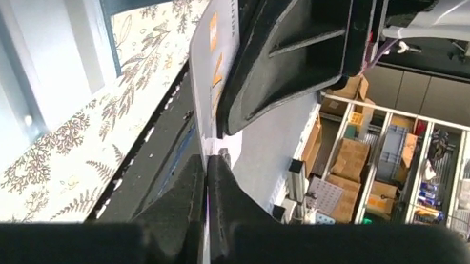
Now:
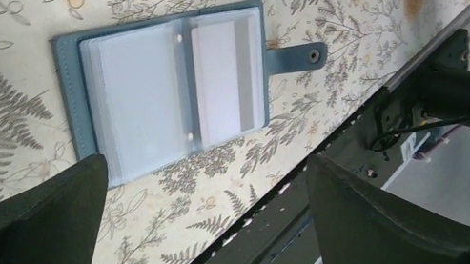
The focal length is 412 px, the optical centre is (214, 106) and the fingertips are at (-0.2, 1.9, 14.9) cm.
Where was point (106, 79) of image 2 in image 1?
out of view
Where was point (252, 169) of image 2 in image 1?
[111, 127]
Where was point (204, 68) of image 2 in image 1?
[23, 29]
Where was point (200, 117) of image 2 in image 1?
[35, 92]
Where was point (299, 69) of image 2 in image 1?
[148, 2]
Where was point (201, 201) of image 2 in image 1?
[61, 184]
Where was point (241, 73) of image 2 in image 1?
[76, 23]
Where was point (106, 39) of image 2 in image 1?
out of view
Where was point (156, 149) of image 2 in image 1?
out of view
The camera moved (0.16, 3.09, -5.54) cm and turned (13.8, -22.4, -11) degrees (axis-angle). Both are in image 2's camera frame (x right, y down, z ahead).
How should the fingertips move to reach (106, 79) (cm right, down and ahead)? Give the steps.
Same point in image 1: out of view, so can't triangulate
Estimated depth ≈ 24.1 cm
Right of the camera = (x − centre x) × depth ÷ focal length = (106 − 214) × 24.1 ÷ 412 = -6.3 cm
Down from the camera = (y − centre y) × depth ÷ focal length = (79 − 106) × 24.1 ÷ 412 = -1.6 cm
Offset = (right, down, depth) − fingertips = (-6.3, -1.6, 24.1) − (-0.2, 1.9, 14.9) = (-6.1, -3.5, 9.2) cm
Between the fingers? no
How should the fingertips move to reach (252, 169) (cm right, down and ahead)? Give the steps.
Same point in image 1: (111, 127)
Lens distortion: small
Corrected for the turn = (111, 127) rotated by (-13.8, 22.4, 11) degrees = (262, 224)
Shift in y = 224 − 169 = 55 px
Pixels from centre = 224 − 106 = 118 px
Depth = (focal length × move down − pixels from centre × move ahead) ÷ shift = (412 × 3.09 − 118 × (-5.54)) ÷ 55 = (1273.08 − (-653.72)) ÷ 55 = 1926.8 ÷ 55 = 35.0 cm
Right of the camera = (x − centre x) × depth ÷ focal length = (252 − 214) × 35.0 ÷ 412 = 3.2 cm
Down from the camera = (y − centre y) × depth ÷ focal length = (169 − 106) × 35.0 ÷ 412 = 5.4 cm
Offset = (right, down, depth) − fingertips = (3.2, 5.4, 35.0) − (-0.2, 1.9, 14.9) = (3.4, 3.5, 20.1) cm
Between the fingers? no
